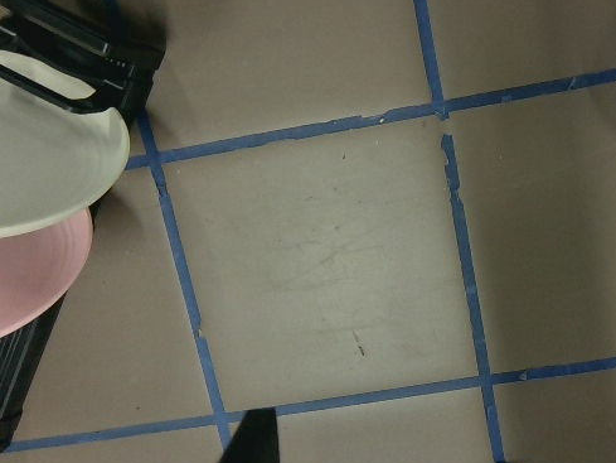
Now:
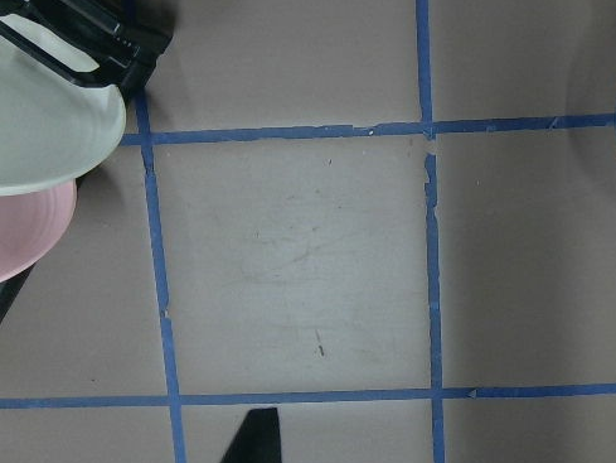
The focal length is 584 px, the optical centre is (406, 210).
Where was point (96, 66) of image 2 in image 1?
[92, 91]
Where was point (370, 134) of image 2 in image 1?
[381, 122]
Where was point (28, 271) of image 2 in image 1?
[56, 308]
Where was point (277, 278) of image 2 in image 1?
[306, 282]
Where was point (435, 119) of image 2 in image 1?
[446, 97]
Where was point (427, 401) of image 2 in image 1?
[477, 390]
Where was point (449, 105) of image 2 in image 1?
[458, 80]
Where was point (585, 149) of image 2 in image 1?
[608, 106]
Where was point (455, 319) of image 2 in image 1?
[494, 302]
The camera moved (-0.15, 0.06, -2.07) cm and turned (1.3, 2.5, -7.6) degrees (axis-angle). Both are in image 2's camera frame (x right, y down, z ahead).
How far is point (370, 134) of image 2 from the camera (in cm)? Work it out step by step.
Same point in image 1: (381, 122)
Lens distortion: small
Corrected for the turn = (381, 122) rotated by (-1.3, -2.5, 7.6) degrees = (367, 131)
Parallax in x = 367 - 370 = -3 px, too small to triangulate
Estimated depth ~ 49.3 cm
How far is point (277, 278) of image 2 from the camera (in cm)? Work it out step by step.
Same point in image 1: (306, 282)
Lens distortion: small
Corrected for the turn = (306, 282) rotated by (-1.3, -2.5, 7.6) degrees = (270, 280)
Parallax in x = 270 - 277 = -7 px, too small to triangulate
Estimated depth ~ 51.7 cm
